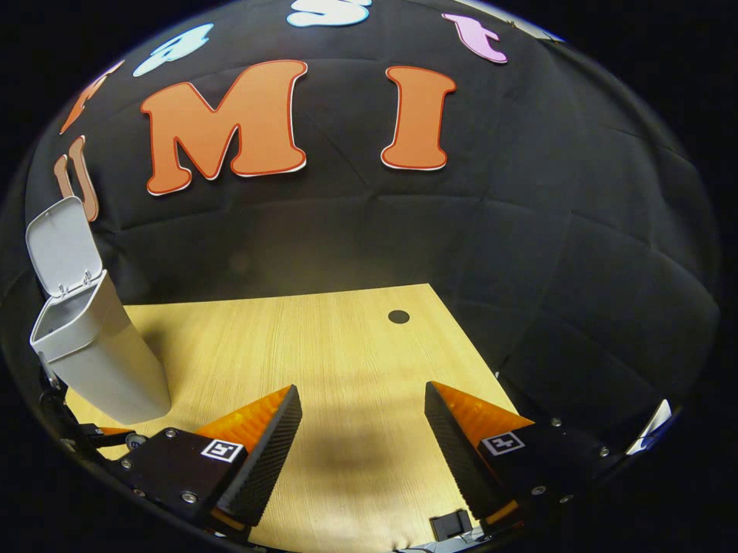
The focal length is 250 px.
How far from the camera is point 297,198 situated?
1.619 ft

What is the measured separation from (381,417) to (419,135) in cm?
64.0

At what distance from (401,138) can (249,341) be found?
625 mm

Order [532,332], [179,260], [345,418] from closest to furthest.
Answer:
[345,418] < [179,260] < [532,332]

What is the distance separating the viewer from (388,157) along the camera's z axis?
1.560 feet

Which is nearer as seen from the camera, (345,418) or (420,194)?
(345,418)

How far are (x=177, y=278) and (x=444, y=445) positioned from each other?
727 mm

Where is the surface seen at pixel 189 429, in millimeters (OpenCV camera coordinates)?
(-319, 315, 270)

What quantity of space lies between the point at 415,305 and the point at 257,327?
42.7 cm

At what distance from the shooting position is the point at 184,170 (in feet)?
1.183

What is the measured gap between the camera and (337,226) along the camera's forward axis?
0.568 m

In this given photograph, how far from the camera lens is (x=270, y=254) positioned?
0.572 meters

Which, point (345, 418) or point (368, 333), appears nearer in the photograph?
point (345, 418)

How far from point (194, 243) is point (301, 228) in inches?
10.87

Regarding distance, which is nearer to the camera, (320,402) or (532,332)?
(320,402)

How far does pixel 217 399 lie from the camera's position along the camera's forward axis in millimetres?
354

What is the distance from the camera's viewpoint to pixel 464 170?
52.7 centimetres

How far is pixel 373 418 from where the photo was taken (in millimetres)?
363

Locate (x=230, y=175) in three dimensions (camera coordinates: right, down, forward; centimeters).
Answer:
(-28.0, -23.9, 40.9)

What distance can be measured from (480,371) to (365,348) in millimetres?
262

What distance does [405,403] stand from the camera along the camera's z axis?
39.2cm

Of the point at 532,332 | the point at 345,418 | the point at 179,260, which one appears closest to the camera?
the point at 345,418

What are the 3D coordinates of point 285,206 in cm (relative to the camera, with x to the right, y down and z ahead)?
(-18.0, -17.6, 49.7)
